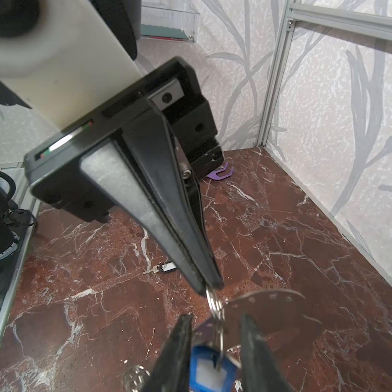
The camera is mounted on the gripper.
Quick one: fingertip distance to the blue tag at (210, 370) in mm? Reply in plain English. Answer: From the fingertips, the distance to the blue tag at (210, 370) comes to 17 millimeters.
